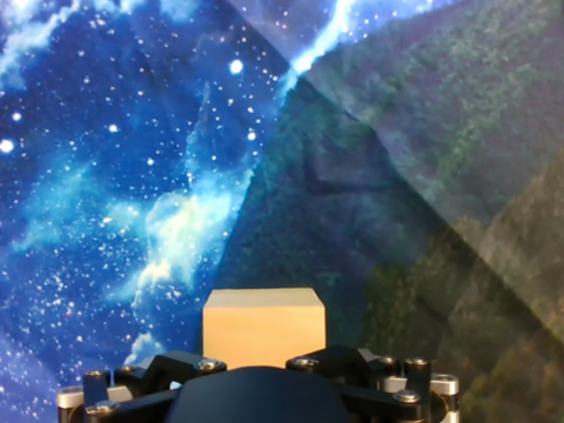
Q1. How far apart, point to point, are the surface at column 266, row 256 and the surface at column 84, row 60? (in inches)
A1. about 6.3 inches

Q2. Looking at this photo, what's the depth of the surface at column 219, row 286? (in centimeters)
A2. about 31.8 centimeters

